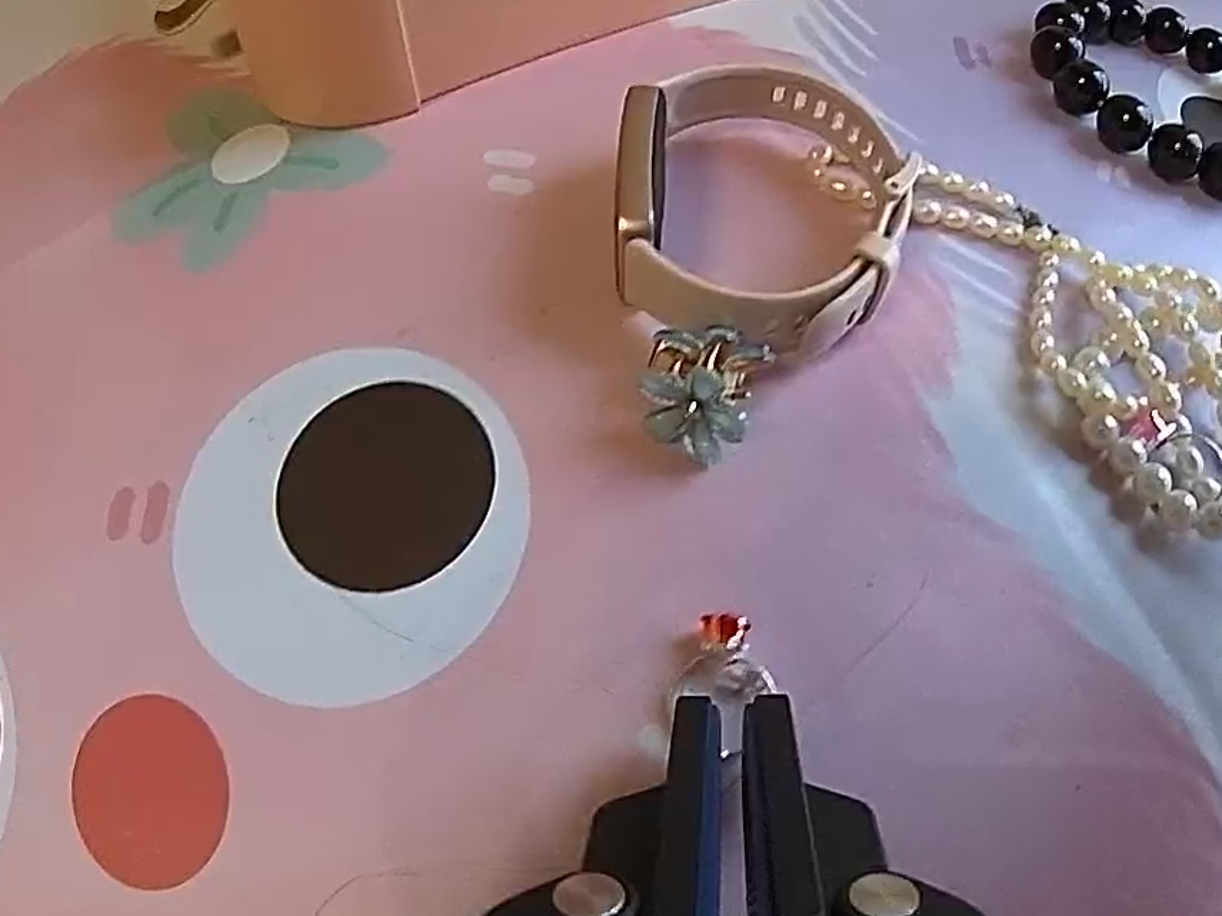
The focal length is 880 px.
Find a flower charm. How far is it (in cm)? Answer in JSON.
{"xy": [696, 376], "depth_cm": 14.5}
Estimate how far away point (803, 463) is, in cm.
15.5
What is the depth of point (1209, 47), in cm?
21.6
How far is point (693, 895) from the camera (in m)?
0.080
